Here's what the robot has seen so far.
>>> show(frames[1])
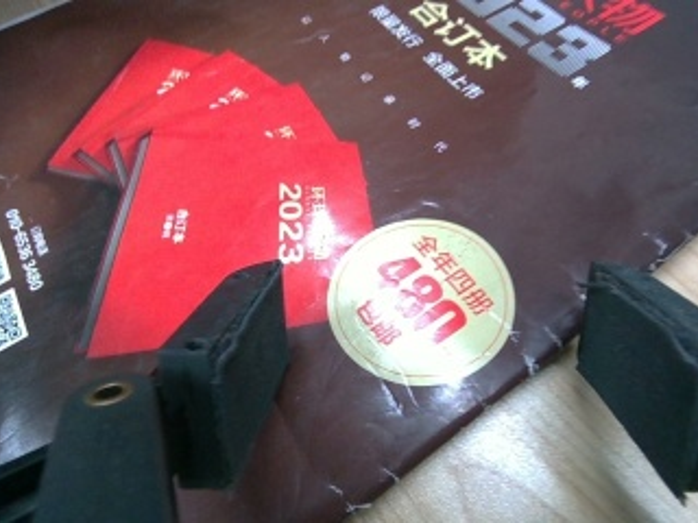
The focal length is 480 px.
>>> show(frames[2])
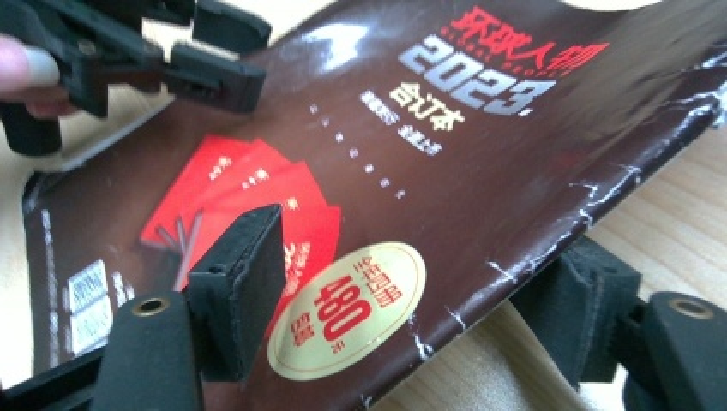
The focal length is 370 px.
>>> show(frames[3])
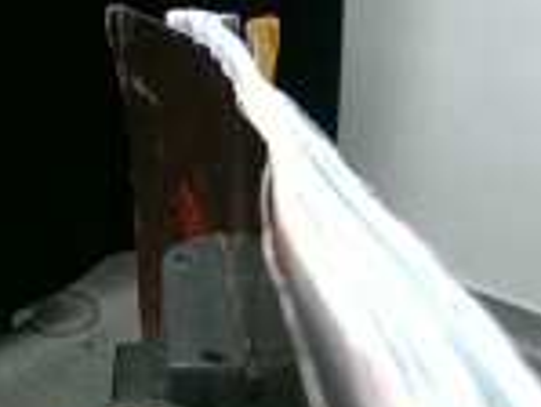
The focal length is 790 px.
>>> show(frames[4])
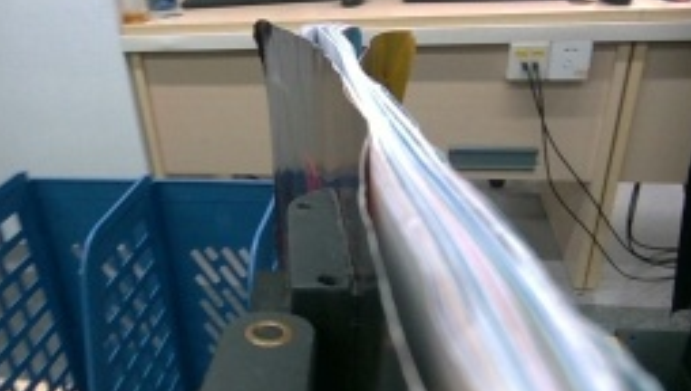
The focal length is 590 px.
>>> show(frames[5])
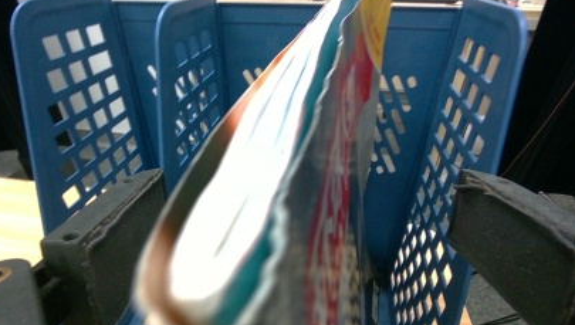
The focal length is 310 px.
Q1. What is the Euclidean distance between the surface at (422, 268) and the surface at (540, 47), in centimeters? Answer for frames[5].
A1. Approx. 105.2cm

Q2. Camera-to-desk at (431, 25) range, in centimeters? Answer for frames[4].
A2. Approx. 132.7cm

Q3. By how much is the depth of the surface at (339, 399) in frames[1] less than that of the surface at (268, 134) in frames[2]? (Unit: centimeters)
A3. 7.8cm

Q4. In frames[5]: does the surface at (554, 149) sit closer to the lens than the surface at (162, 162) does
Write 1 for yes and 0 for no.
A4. 0

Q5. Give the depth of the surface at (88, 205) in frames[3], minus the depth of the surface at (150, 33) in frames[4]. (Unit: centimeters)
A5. 25.6cm

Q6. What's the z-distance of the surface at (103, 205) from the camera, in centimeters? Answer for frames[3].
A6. Approx. 169.9cm

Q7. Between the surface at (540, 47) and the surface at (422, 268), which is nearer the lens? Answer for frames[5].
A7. The surface at (422, 268)

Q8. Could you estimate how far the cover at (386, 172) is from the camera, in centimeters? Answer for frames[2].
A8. Approx. 12.9cm

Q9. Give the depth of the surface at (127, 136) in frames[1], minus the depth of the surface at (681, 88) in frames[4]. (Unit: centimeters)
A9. -121.7cm

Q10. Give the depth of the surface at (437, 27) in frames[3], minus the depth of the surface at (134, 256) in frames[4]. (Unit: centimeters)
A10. 133.5cm

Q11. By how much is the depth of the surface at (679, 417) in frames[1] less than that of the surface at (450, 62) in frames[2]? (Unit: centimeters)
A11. 10.2cm

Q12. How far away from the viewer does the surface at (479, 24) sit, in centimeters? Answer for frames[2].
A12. Approx. 16.8cm

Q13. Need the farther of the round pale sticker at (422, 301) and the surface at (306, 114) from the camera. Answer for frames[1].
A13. The surface at (306, 114)

